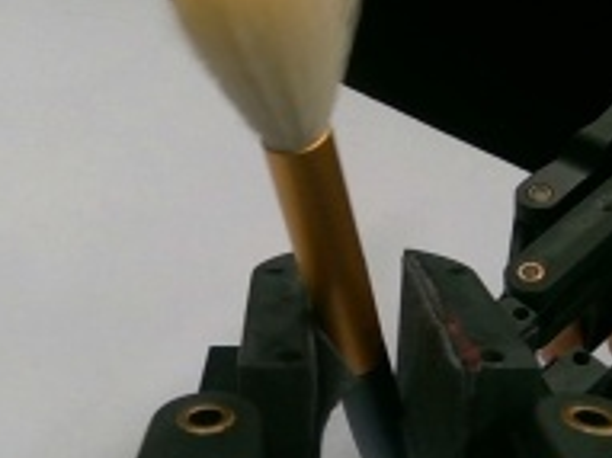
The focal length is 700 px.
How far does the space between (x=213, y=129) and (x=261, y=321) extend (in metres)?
0.352

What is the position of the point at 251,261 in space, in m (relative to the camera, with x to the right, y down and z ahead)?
(-0.026, 0.016, 0.332)

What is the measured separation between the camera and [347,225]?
8.9 centimetres

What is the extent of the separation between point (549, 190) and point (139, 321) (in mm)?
178

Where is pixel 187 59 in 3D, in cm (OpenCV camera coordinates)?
(-8.4, -11.9, 49.6)

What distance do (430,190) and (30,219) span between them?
0.243 m

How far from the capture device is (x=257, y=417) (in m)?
0.069

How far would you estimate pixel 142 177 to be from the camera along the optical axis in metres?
0.362

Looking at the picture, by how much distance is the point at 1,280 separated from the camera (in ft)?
0.897

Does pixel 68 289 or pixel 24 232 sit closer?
pixel 68 289

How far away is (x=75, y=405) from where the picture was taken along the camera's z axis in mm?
236

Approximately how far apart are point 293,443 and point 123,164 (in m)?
0.311

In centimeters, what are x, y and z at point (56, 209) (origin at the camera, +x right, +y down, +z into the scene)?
(-11.6, -0.9, 32.0)

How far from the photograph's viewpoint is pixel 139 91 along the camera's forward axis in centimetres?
43.8

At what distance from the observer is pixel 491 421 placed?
7.4cm

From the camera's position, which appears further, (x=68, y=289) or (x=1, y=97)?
(x=1, y=97)

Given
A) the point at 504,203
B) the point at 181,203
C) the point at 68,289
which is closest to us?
the point at 68,289

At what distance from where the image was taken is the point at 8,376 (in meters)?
0.237

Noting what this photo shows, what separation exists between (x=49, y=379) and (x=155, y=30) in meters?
0.344

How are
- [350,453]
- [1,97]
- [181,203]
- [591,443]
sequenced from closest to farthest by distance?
[591,443] → [350,453] → [181,203] → [1,97]

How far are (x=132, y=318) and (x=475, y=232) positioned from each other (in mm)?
223

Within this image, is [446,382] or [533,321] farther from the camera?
[533,321]

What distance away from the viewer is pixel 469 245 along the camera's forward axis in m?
0.402
